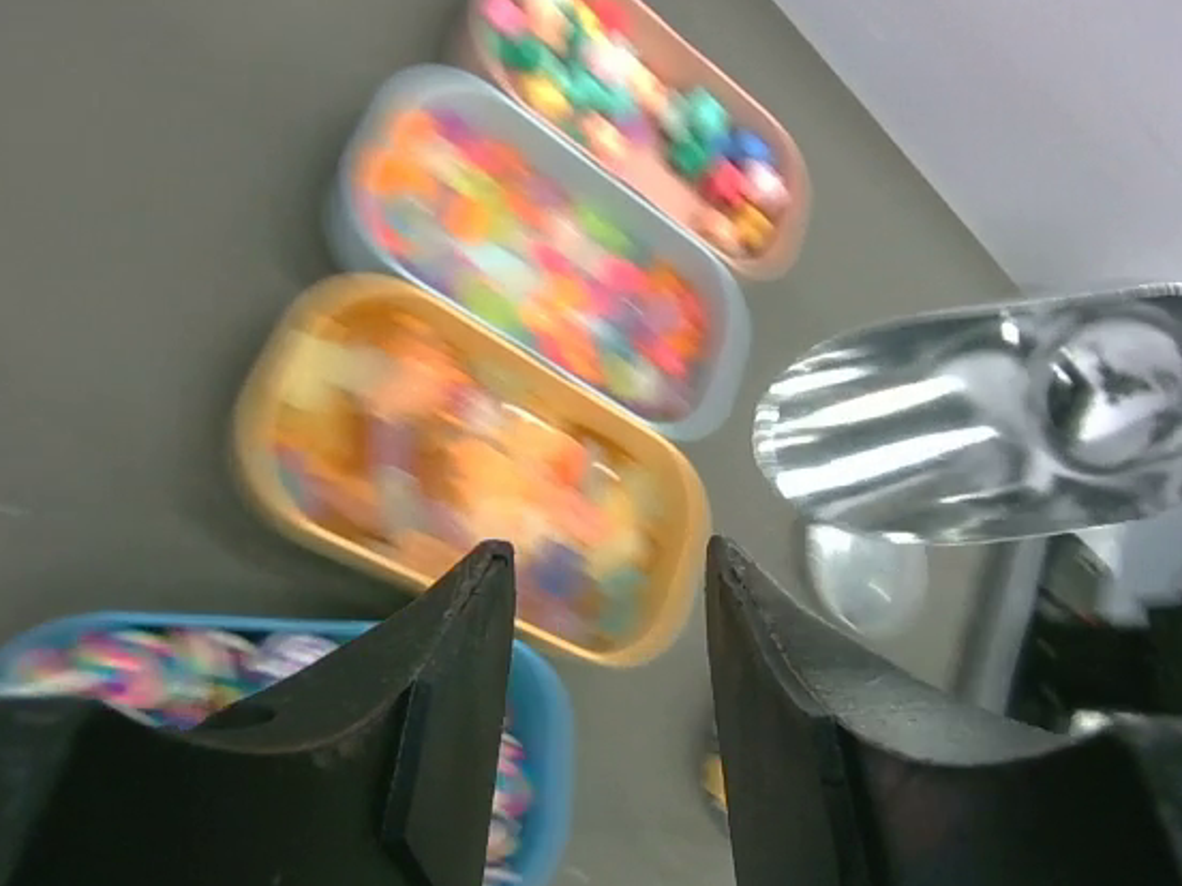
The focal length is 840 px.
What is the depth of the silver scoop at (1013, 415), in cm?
22.2
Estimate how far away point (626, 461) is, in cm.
38.0
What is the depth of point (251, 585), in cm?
30.7
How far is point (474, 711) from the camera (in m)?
0.110
